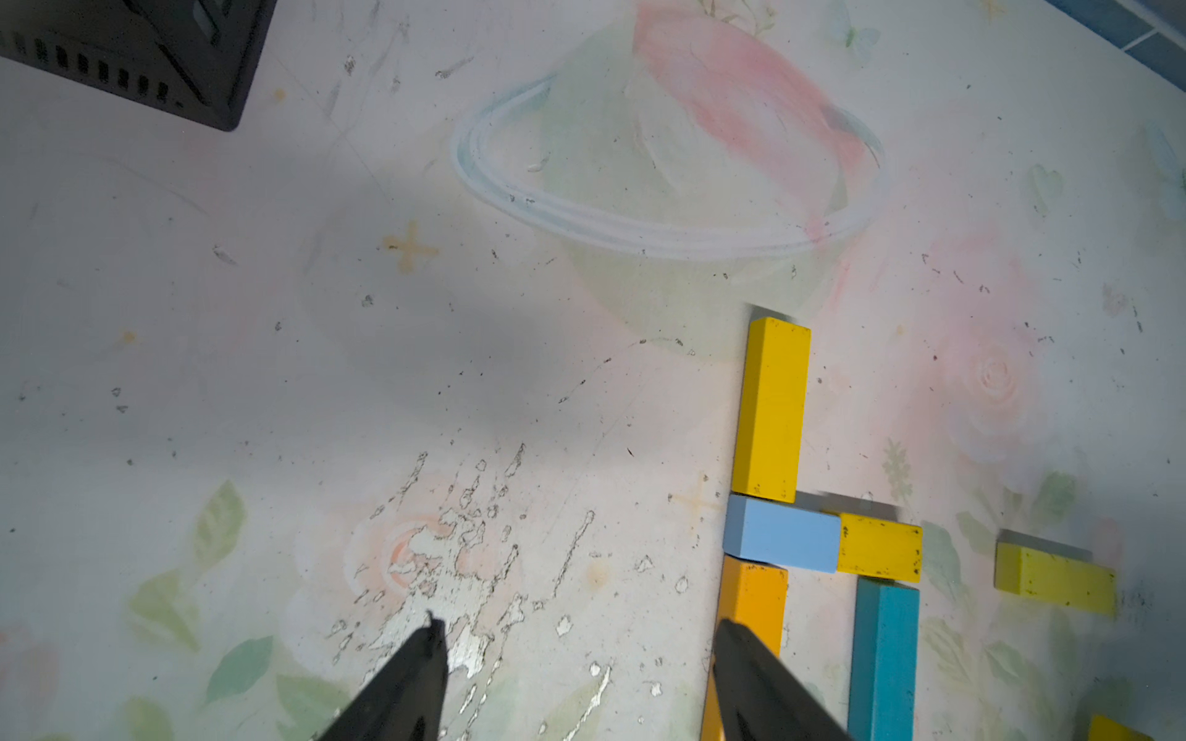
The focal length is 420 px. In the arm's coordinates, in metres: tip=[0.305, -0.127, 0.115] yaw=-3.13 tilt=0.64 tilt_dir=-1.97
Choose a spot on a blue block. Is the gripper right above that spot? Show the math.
Blue block: pixel (776, 533)
Spot straight below the gripper: (518, 533)
Error right in the picture ≈ 0.129 m
Error up in the picture ≈ -0.004 m
Picture right, in the arm's axes = (cos(yaw), sin(yaw)) = (cos(-3.13), sin(-3.13)) = (-1.000, -0.012)
Picture up, in the arm's axes = (-sin(yaw), cos(yaw)) = (0.012, -1.000)
Move = error right × picture right + error up × picture up = 0.129 × (-1.000, -0.012) + (-0.004) × (0.012, -1.000) = (-0.129, 0.002) m
Target = tip + move = (0.305, -0.127) + (-0.129, 0.002) = (0.176, -0.125) m
Length of the move = √((-0.129)² + 0.002²) = 0.129 m
Lined up (within 0.02 m)? 0.129 ≥ 0.02, so no
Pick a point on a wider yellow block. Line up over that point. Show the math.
Wider yellow block: pixel (1068, 582)
Spot straight below the gripper: (518, 533)
Error right in the picture ≈ 0.353 m
Error up in the picture ≈ -0.044 m
Picture right, in the arm's axes = (cos(yaw), sin(yaw)) = (cos(-3.13), sin(-3.13)) = (-1.000, -0.012)
Picture up, in the arm's axes = (-sin(yaw), cos(yaw)) = (0.012, -1.000)
Move = error right × picture right + error up × picture up = 0.353 × (-1.000, -0.012) + (-0.044) × (0.012, -1.000) = (-0.354, 0.040) m
Target = tip + move = (0.305, -0.127) + (-0.354, 0.040) = (-0.049, -0.087) m
Length of the move = √((-0.354)² + 0.040²) = 0.356 m
Lined up before moving (within 0.02 m)? 0.356 ≥ 0.02, so no
